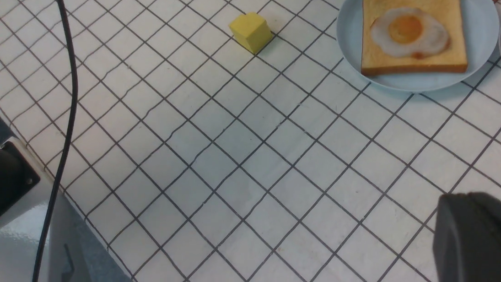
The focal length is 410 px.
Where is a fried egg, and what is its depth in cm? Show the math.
Pixel: (408, 34)
Endpoints: (370, 32), (447, 32)
Apparent size = 447 - 370 = 77 px
Real size: about 8.8 cm
Depth = focal length * real size / apparent size = 410 * 8.8 / 77 = 46.9 cm
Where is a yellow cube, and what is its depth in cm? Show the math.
Pixel: (249, 28)
Endpoints: (238, 16), (264, 45)
Apparent size = sqrt((264 - 238)^2 + (45 - 16)^2) = 39 px
Real size: about 5.0 cm
Depth = focal length * real size / apparent size = 410 * 5.0 / 39 = 52.6 cm
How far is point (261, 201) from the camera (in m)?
0.463
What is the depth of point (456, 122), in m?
0.460
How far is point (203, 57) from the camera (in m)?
0.576
